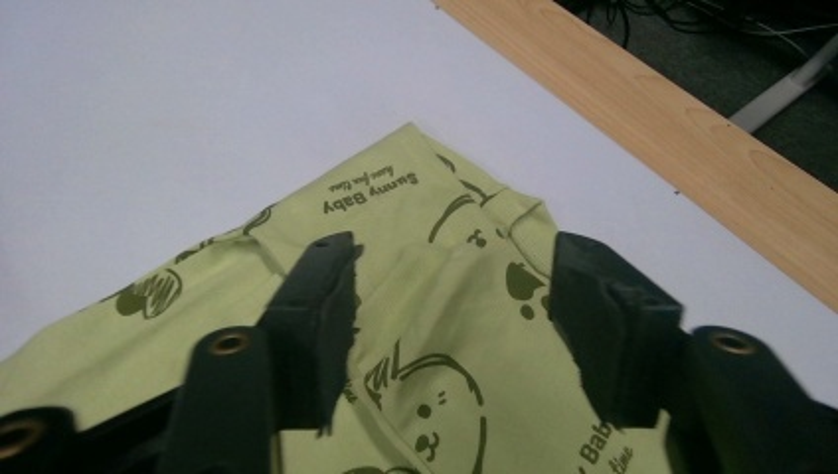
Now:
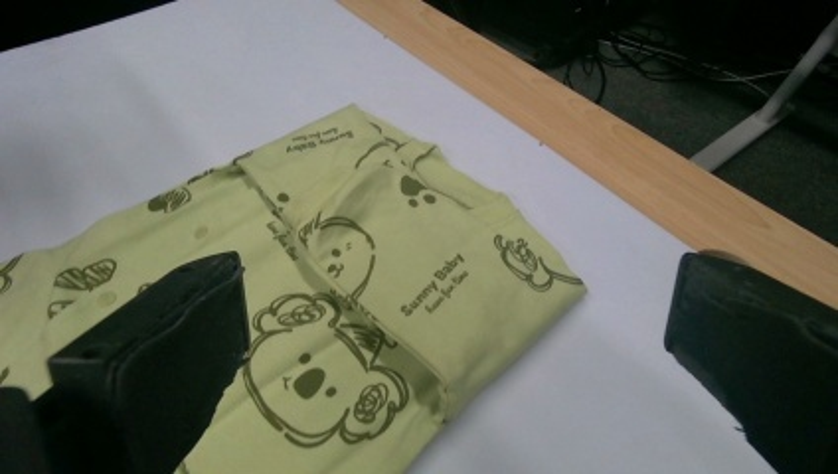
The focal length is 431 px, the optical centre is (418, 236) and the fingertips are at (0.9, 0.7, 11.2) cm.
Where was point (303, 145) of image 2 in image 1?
[347, 199]
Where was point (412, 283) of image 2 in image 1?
[548, 469]
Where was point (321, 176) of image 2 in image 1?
[385, 265]
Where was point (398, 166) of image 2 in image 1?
[493, 241]
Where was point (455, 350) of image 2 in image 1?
out of view
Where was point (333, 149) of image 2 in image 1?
[391, 205]
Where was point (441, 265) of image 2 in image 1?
[588, 434]
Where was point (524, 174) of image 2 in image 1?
[662, 245]
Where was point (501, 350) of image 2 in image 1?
out of view
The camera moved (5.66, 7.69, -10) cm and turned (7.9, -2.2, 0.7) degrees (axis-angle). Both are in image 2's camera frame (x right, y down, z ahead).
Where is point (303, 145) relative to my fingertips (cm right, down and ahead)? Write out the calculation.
In image 1: (347, 199)
Lens distortion: small
Without the rotation = (347, 199) rotated by (-7.9, 2.2, -0.7) degrees = (364, 259)
Shift in y = 259 - 145 = 114 px
Pixels from centre = 259 - 236 = 23 px
Depth = (focal length * move down - pixels from centre * move ahead) / shift = (431 * 7.69 - 23 * (-10)) / 114 = (3314.39 - (-230)) / 114 = 3544.39 / 114 = 31.1 cm
Right of the camera = (x - centre x) * depth / focal length = (303 - 418) * 31.1 / 431 = -8.3 cm
Down from the camera = (y - centre y) * depth / focal length = (145 - 236) * 31.1 / 431 = -6.6 cm
From the fingertips = (right, down, depth) - fingertips = (-8.3, -6.6, 31.1) - (0.9, 0.7, 11.2) = (-9.2, -7.3, 19.9) cm
Would the fingertips close on that exact spot? no
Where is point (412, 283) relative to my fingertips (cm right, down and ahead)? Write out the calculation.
In image 1: (548, 469)
Lens distortion: small
Without the rotation = (548, 469) rotated by (-7.9, 2.2, -0.7) degrees = (583, 555)
Shift in y = 555 - 283 = 272 px
Pixels from centre = 555 - 236 = 319 px
Depth = (focal length * move down - pixels from centre * move ahead) / shift = (431 * 7.69 - 319 * (-10)) / 272 = (3314.39 - (-3190)) / 272 = 6504.39 / 272 = 23.9 cm
Right of the camera = (x - centre x) * depth / focal length = (412 - 418) * 23.9 / 431 = -0.3 cm
Down from the camera = (y - centre y) * depth / focal length = (283 - 236) * 23.9 / 431 = 2.6 cm
From the fingertips = (right, down, depth) - fingertips = (-0.3, 2.6, 23.9) - (0.9, 0.7, 11.2) = (-1.2, 1.9, 12.7) cm
Would the fingertips close on that exact spot? no
